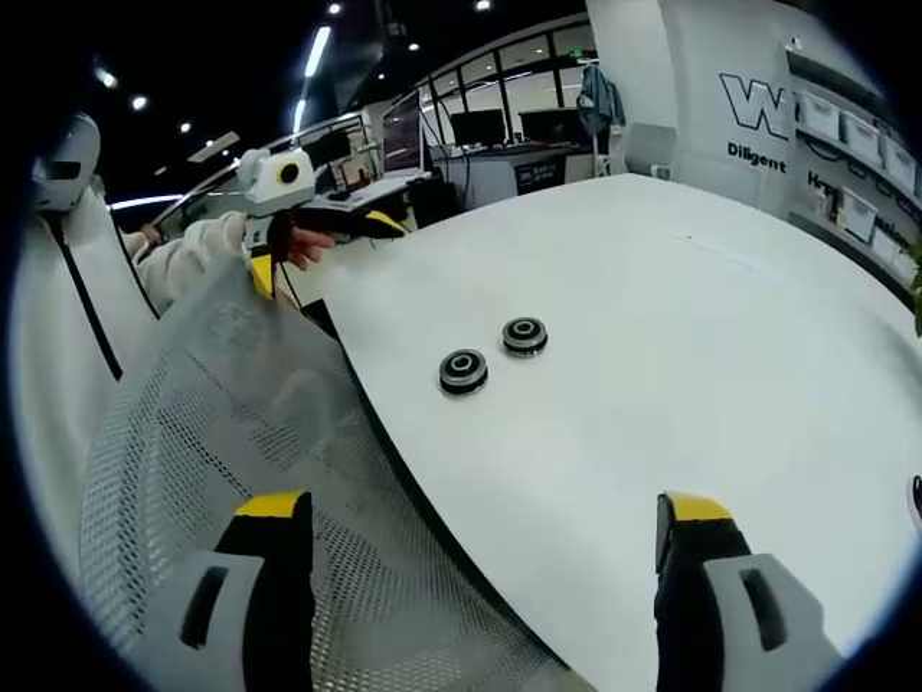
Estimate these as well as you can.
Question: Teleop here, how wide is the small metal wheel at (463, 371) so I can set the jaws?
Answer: Roughly 42 mm.

